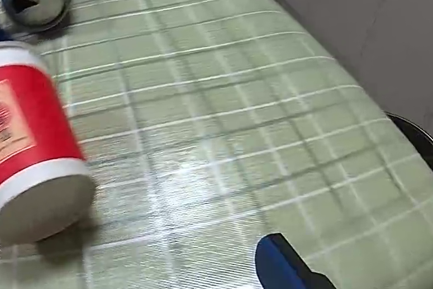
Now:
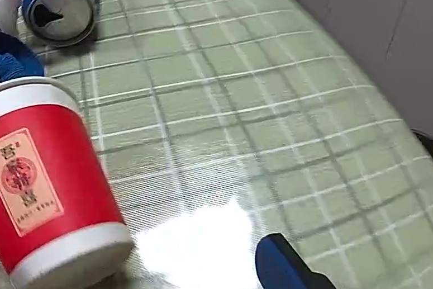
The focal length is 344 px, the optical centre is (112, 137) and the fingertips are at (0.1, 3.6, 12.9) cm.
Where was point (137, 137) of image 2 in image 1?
[103, 104]
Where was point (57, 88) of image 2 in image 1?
[29, 53]
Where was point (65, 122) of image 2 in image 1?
[33, 78]
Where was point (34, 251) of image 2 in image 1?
[7, 180]
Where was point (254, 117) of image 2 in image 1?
[213, 84]
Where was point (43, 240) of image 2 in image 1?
[15, 169]
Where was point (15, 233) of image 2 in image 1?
out of view
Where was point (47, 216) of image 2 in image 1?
[19, 149]
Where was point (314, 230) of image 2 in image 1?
[271, 181]
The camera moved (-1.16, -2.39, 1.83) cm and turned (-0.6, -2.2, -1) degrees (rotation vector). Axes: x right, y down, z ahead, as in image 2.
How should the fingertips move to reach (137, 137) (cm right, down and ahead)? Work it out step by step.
In image 1: (103, 104)
Lens distortion: small
Without the rotation = (103, 104) rotated by (0.6, 2.2, 1) degrees = (117, 100)
Shift in y = 100 − 137 = -37 px
Pixels from centre = 100 − 137 = -37 px
Depth = (focal length × move down − pixels from centre × move ahead) / shift = (344 × (-2.39) − (-37) × 1.83) / (-37) = (-822.16 − (-67.71)) / (-37) = -754.45 / (-37) = 20.4 cm
Right of the camera = (x − centre x) × depth / focal length = (137 − 112) × 20.4 / 344 = 1.5 cm
Down from the camera = (y − centre y) × depth / focal length = (137 − 137) × 20.4 / 344 = 0.0 cm
From the fingertips = (right, down, depth) − fingertips = (1.5, 0.0, 20.4) − (0.1, 3.6, 12.9) = (1.4, -3.6, 7.5) cm
If I closed now, would that point be between the fingertips? no
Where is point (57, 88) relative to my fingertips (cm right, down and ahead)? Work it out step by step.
In image 1: (29, 53)
Lens distortion: too large to triangulate
Estimated depth ≈ 15.1 cm
Right of the camera = (x − centre x) × depth / focal length = (57 − 112) × 15.1 / 344 = -2.4 cm
Down from the camera = (y − centre y) × depth / focal length = (88 − 137) × 15.1 / 344 = -2.2 cm
From the fingertips = (right, down, depth) − fingertips = (-2.4, -2.2, 15.1) − (0.1, 3.6, 12.9) = (-2.5, -5.8, 2.2) cm
If I closed now, would that point be between the fingertips? no
